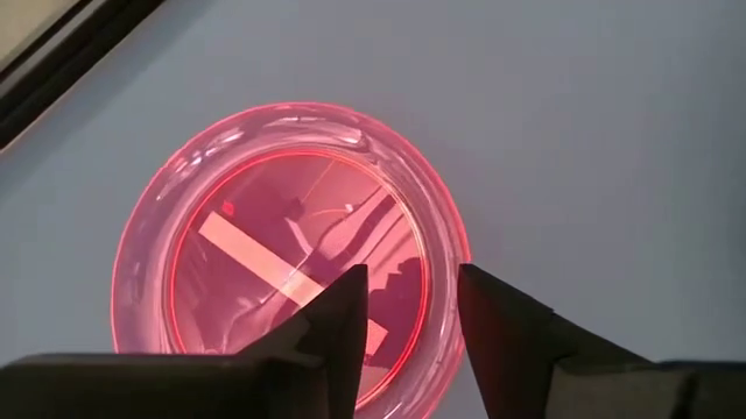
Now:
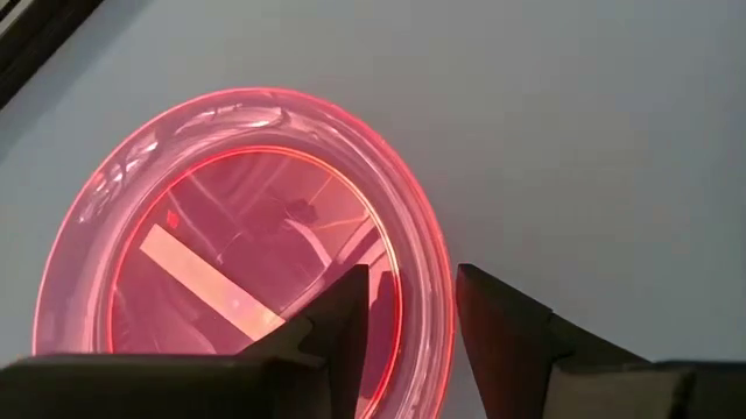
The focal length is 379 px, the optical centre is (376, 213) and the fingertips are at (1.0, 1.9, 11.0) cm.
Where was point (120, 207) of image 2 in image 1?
[185, 195]
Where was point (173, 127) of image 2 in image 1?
[230, 132]
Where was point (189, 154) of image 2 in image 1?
[244, 154]
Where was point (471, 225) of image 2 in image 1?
[487, 220]
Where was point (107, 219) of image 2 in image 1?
[175, 204]
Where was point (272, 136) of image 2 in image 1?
[318, 143]
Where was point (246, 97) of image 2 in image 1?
[296, 110]
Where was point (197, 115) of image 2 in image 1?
[252, 124]
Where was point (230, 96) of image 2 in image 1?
[281, 109]
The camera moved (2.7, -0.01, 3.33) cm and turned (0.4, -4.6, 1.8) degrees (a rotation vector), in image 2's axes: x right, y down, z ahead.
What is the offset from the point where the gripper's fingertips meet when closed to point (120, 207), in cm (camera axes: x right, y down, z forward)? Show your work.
Same point in image 1: (185, 195)
Lens distortion: small
Corrected for the turn = (185, 195) rotated by (-0.4, 4.6, -1.8) degrees = (221, 204)
Shift in x = 221 − 120 = 101 px
Pixels from centre = 221 − 376 = -155 px
Depth = (focal length × move right − pixels from centre × move ahead) / shift = (379 × 2.7 − (-155) × 3.33) / 101 = (1023.3 − (-516.15)) / 101 = 1539.45 / 101 = 15.2 cm
Right of the camera = (x − centre x) × depth / focal length = (120 − 376) × 15.2 / 379 = -10.3 cm
Down from the camera = (y − centre y) × depth / focal length = (207 − 213) × 15.2 / 379 = -0.2 cm
Offset = (right, down, depth) − fingertips = (-10.3, -0.2, 15.2) − (1.0, 1.9, 11.0) = (-11.3, -2.1, 4.2) cm
Would the fingertips close on that exact spot? no
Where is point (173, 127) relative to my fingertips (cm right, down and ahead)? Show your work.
Same point in image 1: (230, 132)
Lens distortion: small
Corrected for the turn = (230, 132) rotated by (-0.4, 4.6, -1.8) degrees = (262, 141)
Shift in x = 262 − 173 = 89 px
Pixels from centre = 262 − 376 = -114 px
Depth = (focal length × move right − pixels from centre × move ahead) / shift = (379 × 2.7 − (-114) × 3.33) / 89 = (1023.3 − (-379.62)) / 89 = 1402.92 / 89 = 15.8 cm
Right of the camera = (x − centre x) × depth / focal length = (173 − 376) × 15.8 / 379 = -8.5 cm
Down from the camera = (y − centre y) × depth / focal length = (127 − 213) × 15.8 / 379 = -3.6 cm
Offset = (right, down, depth) − fingertips = (-8.5, -3.6, 15.8) − (1.0, 1.9, 11.0) = (-9.5, -5.5, 4.8) cm
Would the fingertips close on that exact spot? no
